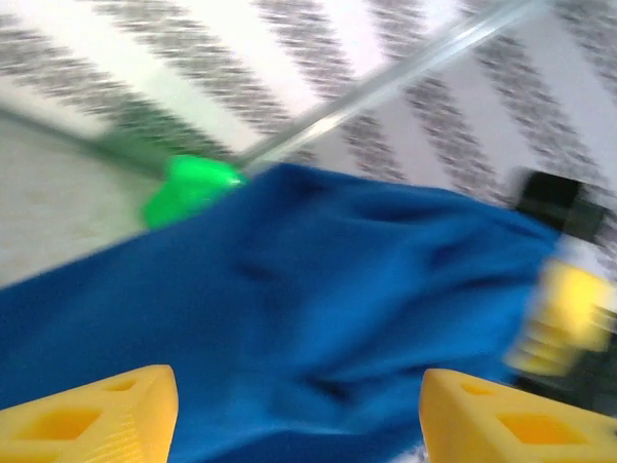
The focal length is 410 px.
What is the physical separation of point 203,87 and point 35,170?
0.853 ft

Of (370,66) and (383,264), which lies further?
(370,66)

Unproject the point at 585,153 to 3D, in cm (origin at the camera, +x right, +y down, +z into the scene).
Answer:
(44.3, -12.4, 65.6)

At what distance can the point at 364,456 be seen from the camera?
6.62 inches

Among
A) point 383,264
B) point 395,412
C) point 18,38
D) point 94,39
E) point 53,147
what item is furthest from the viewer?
point 53,147

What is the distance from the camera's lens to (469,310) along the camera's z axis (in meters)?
0.16

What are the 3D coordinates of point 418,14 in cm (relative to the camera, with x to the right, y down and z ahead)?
(17.5, -34.6, 65.4)

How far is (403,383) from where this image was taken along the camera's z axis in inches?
6.25

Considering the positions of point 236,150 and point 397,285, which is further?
point 236,150

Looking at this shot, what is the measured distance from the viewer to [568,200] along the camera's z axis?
0.806ft

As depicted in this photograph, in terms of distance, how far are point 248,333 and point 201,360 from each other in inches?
0.78

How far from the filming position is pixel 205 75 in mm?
580

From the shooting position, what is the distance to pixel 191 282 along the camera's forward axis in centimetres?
15.5

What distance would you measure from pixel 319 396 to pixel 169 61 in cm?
51.1

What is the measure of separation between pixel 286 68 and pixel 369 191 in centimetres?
54.0

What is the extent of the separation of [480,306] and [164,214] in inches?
19.87

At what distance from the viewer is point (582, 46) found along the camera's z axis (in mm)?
673

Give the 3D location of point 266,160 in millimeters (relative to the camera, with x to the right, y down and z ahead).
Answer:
(-87, -145, 833)

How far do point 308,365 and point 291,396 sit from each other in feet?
0.04

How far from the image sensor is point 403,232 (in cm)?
14.7

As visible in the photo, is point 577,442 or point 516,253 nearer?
point 577,442

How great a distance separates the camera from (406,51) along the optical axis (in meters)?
0.74

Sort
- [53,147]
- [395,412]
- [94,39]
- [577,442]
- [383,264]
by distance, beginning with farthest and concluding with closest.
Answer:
1. [53,147]
2. [94,39]
3. [395,412]
4. [383,264]
5. [577,442]
